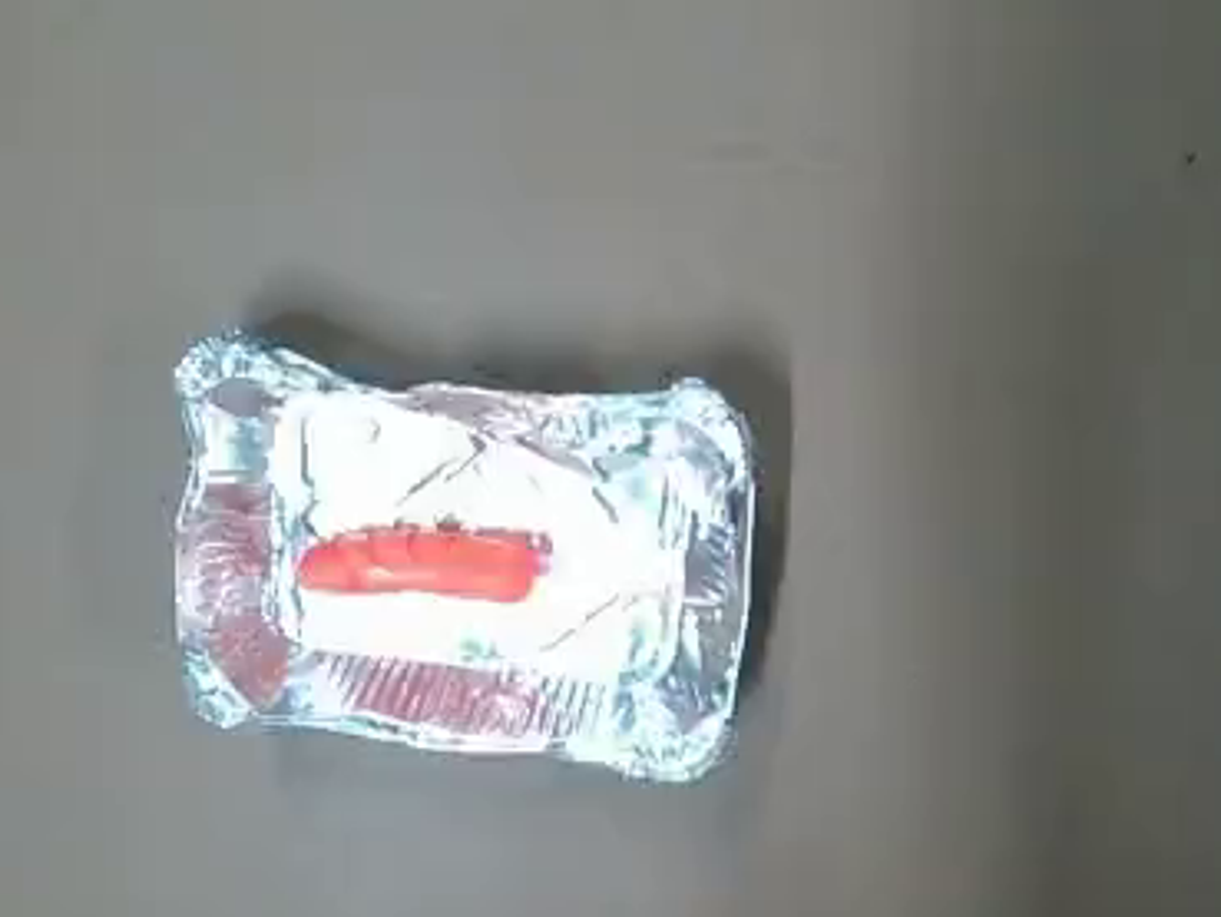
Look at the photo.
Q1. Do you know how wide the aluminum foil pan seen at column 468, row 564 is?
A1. approximately 144 millimeters

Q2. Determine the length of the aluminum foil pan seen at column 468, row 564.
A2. approximately 224 millimeters

